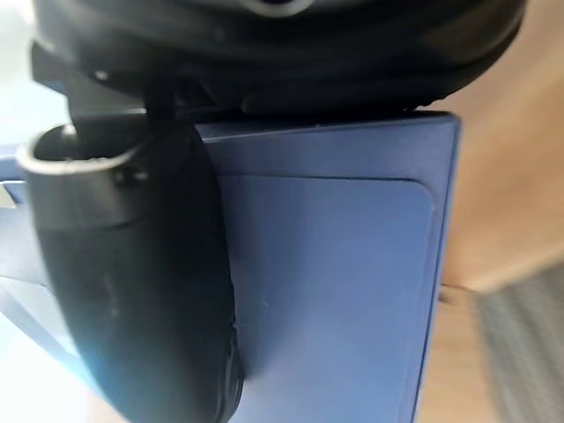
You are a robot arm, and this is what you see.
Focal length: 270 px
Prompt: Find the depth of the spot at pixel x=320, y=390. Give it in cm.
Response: roughly 9.4 centimeters

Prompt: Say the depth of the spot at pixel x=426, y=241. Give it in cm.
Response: roughly 6.2 centimeters

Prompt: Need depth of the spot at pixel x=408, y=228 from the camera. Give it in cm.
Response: roughly 6.1 centimeters

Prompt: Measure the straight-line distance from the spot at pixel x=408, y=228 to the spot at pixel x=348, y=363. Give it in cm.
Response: roughly 5.0 centimeters

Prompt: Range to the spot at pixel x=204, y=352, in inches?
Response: roughly 2.6 inches

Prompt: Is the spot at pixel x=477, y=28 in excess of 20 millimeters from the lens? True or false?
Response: true

